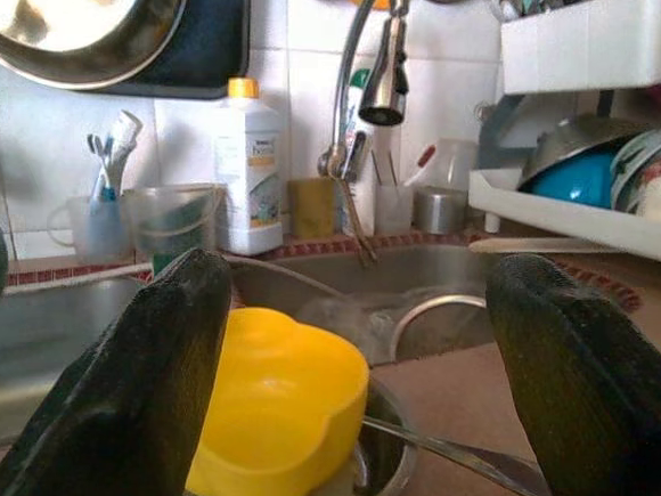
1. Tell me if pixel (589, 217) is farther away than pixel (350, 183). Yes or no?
No
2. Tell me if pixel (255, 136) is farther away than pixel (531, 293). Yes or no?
Yes
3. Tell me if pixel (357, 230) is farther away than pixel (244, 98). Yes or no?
Yes
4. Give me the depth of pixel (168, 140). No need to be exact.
25 in
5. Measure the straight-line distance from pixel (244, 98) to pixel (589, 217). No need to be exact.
18 in
